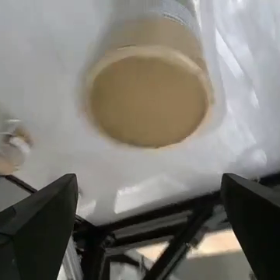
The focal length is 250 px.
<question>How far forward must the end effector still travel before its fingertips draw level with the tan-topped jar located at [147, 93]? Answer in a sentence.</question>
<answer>The axial distance from the jaws to the tan-topped jar located at [147, 93] is 1.5 cm.</answer>
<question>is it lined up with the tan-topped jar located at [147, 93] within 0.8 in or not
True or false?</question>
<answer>false</answer>
